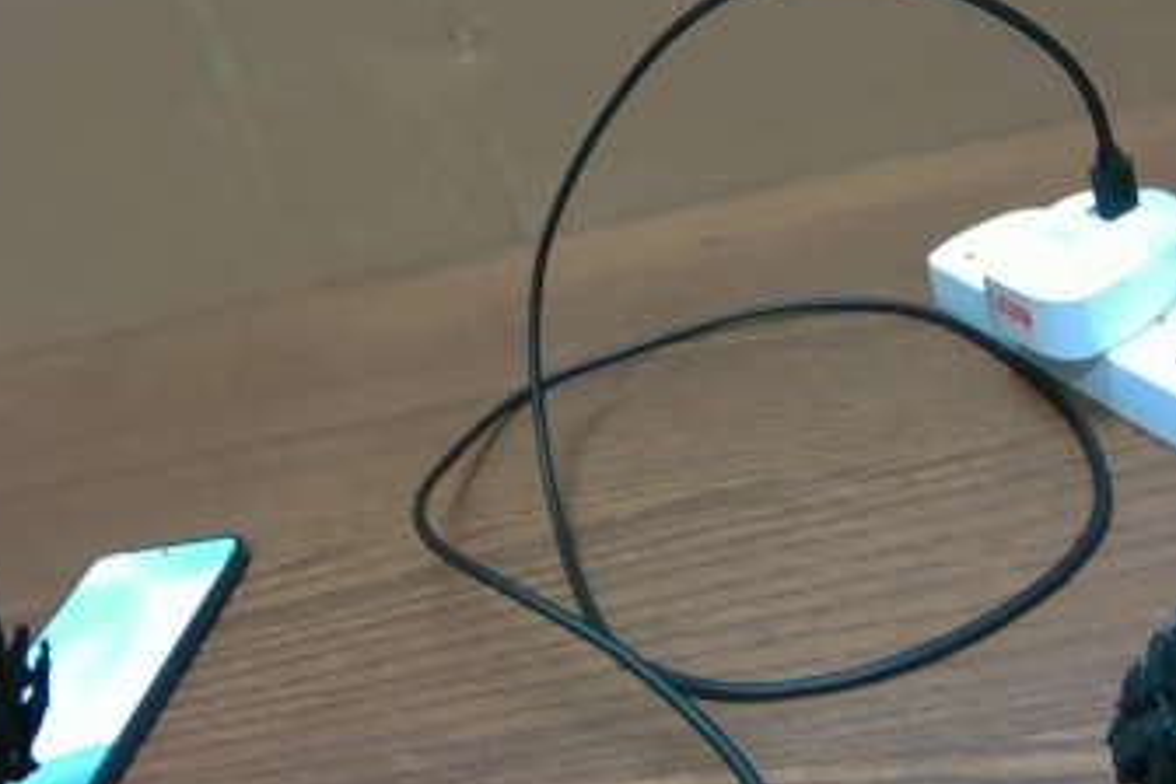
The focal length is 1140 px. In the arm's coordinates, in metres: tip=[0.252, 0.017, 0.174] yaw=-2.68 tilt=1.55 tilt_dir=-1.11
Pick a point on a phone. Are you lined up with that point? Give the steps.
Phone: pixel (138, 614)
Going straight down, the gripper lands: below the picture
Offset right in the picture ≈ -0.242 m
Offset up in the picture ≈ 0.255 m
Picture right, in the arm's axes = (cos(yaw), sin(yaw)) = (cos(-2.68), sin(-2.68)) = (-0.895, -0.445)
Picture up, in the arm's axes = (-sin(yaw), cos(yaw)) = (0.445, -0.895)
Move = offset right · picture right + offset up · picture up = -0.242 · (-0.895, -0.445) + 0.255 · (0.445, -0.895) = (0.330, -0.121) m
Target = tip + move = (0.252, 0.017) + (0.330, -0.121) = (0.582, -0.104) m
Distance to move = √(0.330² + (-0.121)²) = 0.351 m
Lined up (within 0.02 m)? 0.351 ≥ 0.02, so no
